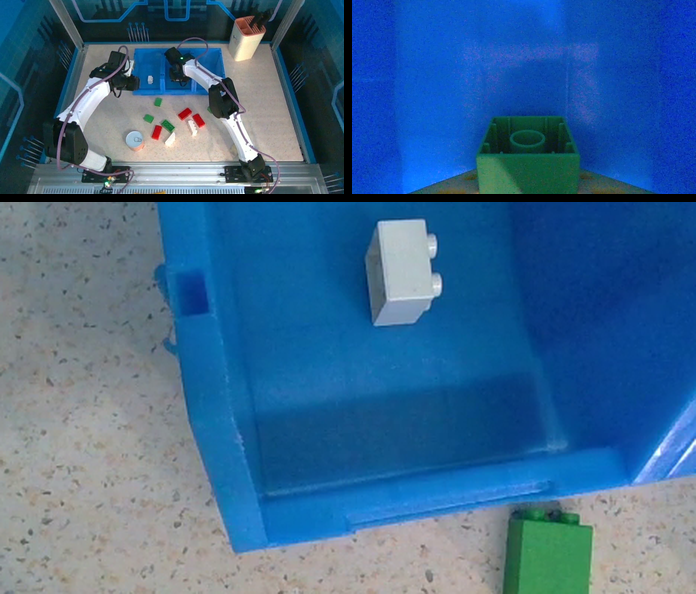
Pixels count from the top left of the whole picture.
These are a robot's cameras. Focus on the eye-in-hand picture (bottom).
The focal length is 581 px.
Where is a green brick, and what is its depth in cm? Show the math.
Position in the image: (548, 564)
Endpoints: (505, 558), (590, 565)
Span in pixels = √((590 - 505)² + (565 - 558)²) = 85 px
True span ≈ 3.5 cm
Depth = focal length × true span / span in pixels = 581 × 3.5 / 85 = 23.9 cm
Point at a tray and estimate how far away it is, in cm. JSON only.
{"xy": [380, 403], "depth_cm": 25.1}
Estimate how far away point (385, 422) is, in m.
0.25
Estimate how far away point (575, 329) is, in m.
0.22
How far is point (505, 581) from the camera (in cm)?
25.2
